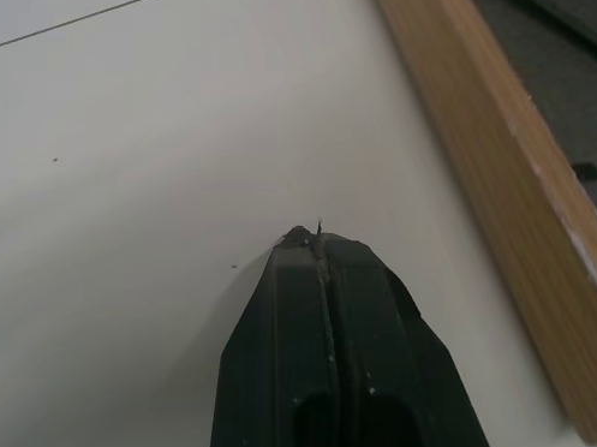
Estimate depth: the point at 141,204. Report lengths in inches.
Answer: 4.1in.
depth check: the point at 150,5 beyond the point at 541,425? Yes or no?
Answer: Yes.
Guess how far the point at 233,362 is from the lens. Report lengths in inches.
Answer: 2.5in.
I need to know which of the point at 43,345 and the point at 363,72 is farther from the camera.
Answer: The point at 363,72.
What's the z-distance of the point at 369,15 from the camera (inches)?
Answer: 5.5in.
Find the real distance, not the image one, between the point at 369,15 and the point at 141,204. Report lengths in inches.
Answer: 3.5in.
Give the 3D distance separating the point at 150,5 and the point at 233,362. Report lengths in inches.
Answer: 4.3in.
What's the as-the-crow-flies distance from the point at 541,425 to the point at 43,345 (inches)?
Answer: 3.9in.
